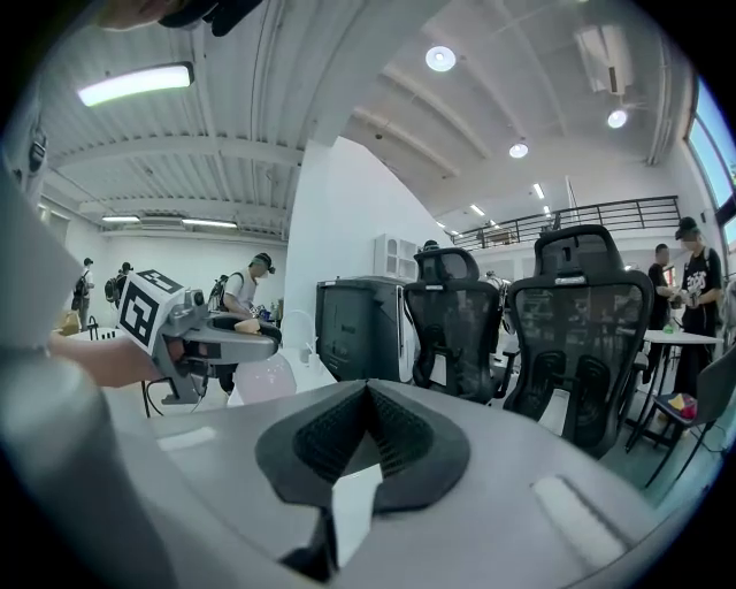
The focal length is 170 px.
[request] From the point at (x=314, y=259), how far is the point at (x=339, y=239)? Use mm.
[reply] about 976 mm
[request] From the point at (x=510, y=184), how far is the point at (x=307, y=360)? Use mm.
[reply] about 6562 mm
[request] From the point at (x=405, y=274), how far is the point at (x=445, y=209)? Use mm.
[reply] about 4668 mm
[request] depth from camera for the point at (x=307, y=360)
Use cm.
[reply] about 101.0 cm
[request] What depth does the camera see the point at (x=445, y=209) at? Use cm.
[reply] about 568.6 cm
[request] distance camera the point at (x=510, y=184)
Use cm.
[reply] about 382.2 cm
